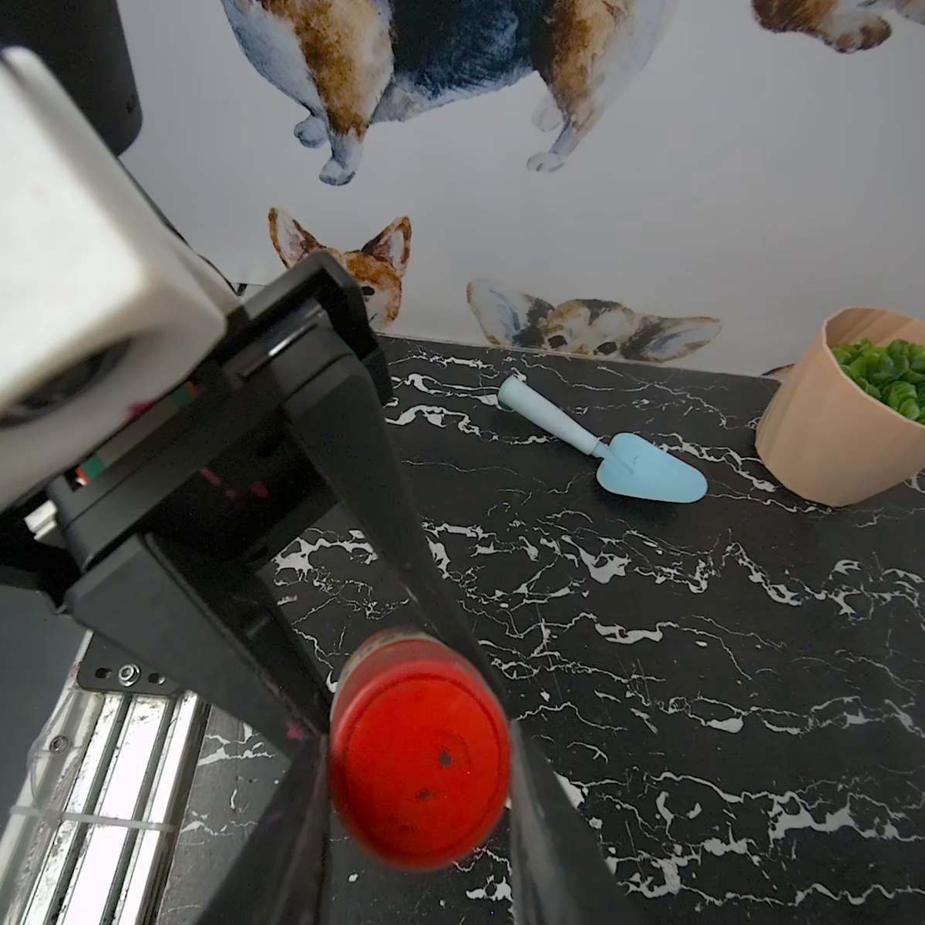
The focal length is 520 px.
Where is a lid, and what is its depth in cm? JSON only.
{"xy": [416, 768], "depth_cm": 8.6}
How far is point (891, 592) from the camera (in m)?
0.44
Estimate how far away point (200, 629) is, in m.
0.11
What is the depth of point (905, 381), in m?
0.40
